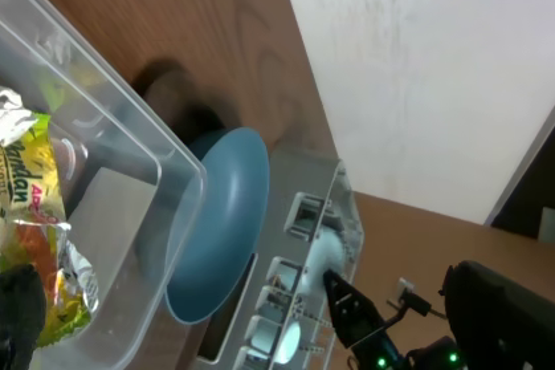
The blue plate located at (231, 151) sits 38.1 cm from the gripper's fingertips.
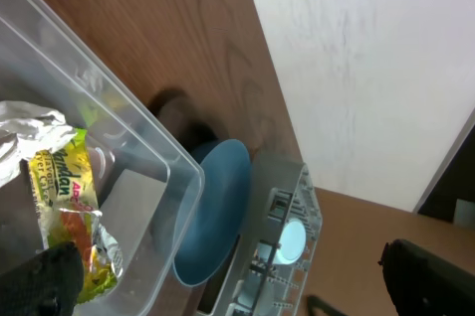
The blue plate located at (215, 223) sits 42.8 cm from the gripper's fingertips.
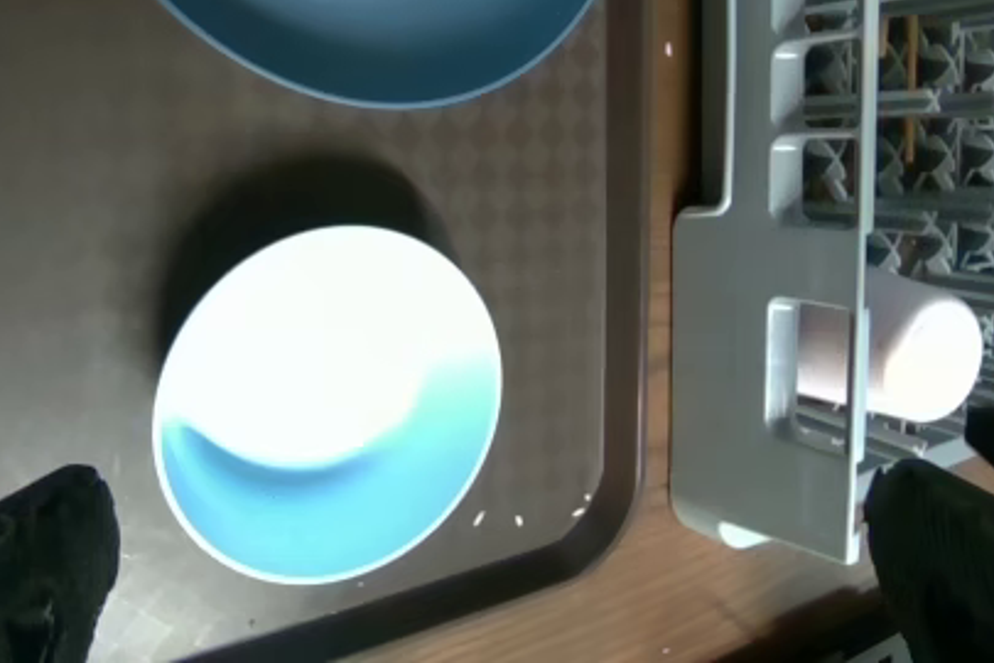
The light blue cup located at (330, 381) sits 21.7 cm from the gripper's fingertips.
